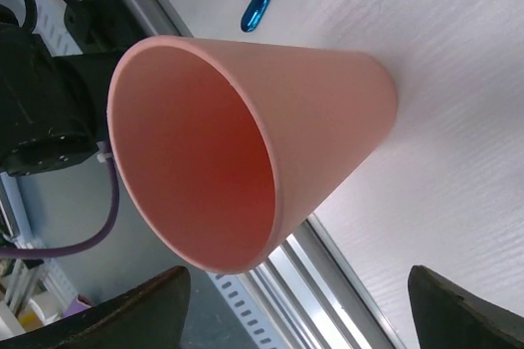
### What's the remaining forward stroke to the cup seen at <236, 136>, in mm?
Still 74 mm.

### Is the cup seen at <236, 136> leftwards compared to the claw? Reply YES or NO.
YES

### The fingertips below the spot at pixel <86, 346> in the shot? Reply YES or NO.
NO.

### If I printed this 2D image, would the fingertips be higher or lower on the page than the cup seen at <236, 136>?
The fingertips are lower in the 2D image.

